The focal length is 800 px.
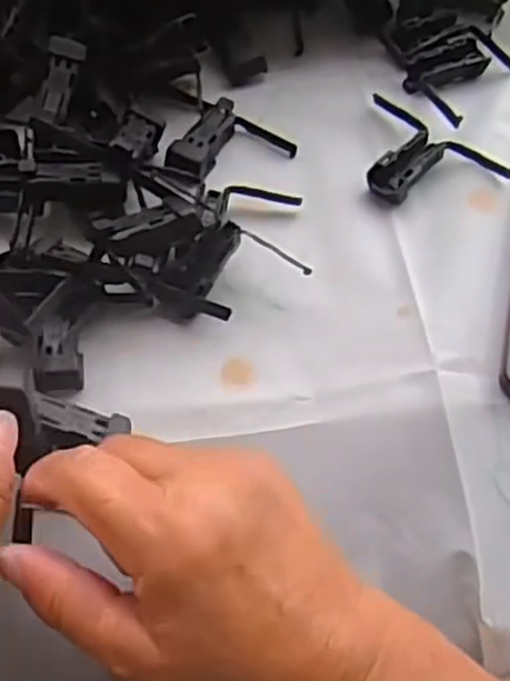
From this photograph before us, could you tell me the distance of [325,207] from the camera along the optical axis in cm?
40.4

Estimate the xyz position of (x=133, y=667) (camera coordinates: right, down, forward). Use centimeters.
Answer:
(-3.7, 10.1, 24.6)

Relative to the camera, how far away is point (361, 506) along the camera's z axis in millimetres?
321

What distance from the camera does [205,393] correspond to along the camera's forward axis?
0.354 metres

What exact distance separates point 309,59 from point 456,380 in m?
0.211

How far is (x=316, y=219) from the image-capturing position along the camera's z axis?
401 millimetres

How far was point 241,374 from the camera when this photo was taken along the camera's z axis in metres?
0.359

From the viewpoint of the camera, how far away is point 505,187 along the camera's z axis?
1.318 feet

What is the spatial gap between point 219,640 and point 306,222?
0.734ft

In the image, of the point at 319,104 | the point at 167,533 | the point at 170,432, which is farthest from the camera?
the point at 319,104

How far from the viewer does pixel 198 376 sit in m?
0.359

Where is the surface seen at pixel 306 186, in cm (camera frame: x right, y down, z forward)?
(2.6, -7.9, 41.0)

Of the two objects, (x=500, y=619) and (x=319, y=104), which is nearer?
(x=500, y=619)

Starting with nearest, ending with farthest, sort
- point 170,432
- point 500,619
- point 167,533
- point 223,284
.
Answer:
point 167,533 → point 500,619 → point 170,432 → point 223,284

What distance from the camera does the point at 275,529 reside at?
25.1 cm

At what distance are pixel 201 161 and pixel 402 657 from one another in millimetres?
250

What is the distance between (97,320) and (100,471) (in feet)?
0.427

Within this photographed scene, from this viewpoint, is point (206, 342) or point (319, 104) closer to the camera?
point (206, 342)

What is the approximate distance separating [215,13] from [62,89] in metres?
0.091

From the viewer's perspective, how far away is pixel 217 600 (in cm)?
23.3

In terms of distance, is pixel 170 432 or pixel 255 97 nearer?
pixel 170 432

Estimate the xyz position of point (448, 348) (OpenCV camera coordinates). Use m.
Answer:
(0.085, 0.003, 0.352)

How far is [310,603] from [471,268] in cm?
19.2
